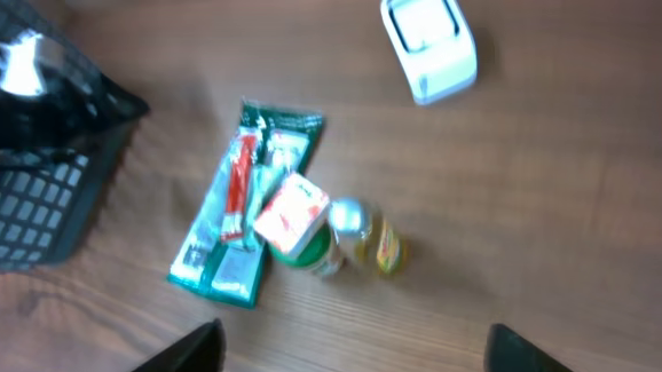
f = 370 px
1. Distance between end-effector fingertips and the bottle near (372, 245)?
9.9 in
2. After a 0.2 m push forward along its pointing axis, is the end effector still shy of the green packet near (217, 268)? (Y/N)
Y
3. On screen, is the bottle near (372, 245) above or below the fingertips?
above
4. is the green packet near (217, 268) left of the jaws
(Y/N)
Y
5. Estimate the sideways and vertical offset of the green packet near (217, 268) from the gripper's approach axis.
left: 7.4 in, then down: 8.4 in
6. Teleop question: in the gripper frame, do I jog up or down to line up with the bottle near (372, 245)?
down
